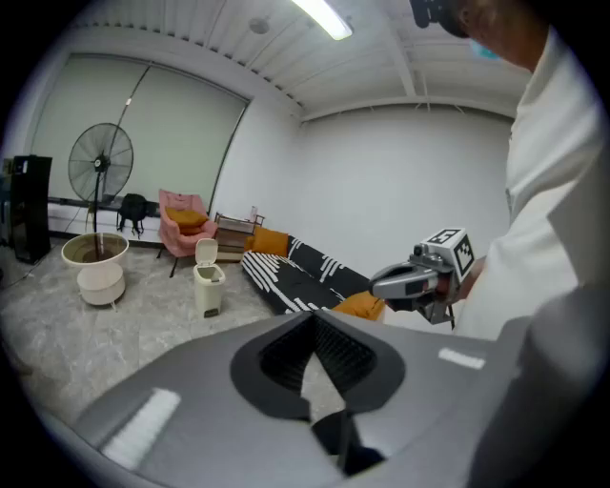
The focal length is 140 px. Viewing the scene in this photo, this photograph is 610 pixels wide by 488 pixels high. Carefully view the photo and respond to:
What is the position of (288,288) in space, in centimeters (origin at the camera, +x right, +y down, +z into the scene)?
(-15.4, 42.8, 128.3)

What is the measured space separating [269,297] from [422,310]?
4.299 ft

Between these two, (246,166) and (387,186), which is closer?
(387,186)

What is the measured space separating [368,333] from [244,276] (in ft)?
6.778

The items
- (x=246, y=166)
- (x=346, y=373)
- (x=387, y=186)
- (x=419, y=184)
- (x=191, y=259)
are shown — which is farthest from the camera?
(x=246, y=166)

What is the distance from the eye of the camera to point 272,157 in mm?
2250

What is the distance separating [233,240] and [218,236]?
0.920ft

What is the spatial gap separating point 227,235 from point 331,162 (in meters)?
1.938

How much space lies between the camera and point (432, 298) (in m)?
0.201

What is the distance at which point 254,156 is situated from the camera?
2.064 metres

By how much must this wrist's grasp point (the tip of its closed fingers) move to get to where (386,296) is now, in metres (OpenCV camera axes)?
(0.115, 0.030, 0.083)

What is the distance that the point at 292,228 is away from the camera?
2271 millimetres

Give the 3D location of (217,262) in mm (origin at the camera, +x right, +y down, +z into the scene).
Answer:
(-1294, 307, 1933)

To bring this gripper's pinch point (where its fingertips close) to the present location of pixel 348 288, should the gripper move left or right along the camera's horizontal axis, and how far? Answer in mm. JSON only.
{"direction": "right", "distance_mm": 443}

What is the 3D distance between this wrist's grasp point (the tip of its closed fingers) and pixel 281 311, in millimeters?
1215

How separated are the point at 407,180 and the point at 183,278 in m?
2.639

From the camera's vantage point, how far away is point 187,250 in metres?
1.389

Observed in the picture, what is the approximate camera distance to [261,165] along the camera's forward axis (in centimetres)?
218.8

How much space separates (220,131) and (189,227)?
1.590 metres

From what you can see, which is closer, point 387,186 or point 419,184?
point 419,184

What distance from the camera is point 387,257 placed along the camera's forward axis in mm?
1310

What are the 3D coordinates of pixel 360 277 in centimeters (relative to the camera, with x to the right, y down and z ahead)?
(57.0, 36.8, 139.4)

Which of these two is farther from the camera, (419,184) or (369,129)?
(369,129)

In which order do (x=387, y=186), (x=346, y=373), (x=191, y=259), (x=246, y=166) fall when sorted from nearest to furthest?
1. (x=346, y=373)
2. (x=387, y=186)
3. (x=191, y=259)
4. (x=246, y=166)

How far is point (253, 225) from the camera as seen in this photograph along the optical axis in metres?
2.481

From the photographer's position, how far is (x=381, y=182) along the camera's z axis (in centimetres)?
139.7

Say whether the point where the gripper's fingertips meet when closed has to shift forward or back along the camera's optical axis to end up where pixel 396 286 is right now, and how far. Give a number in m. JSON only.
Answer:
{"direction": "forward", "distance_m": 0.080}
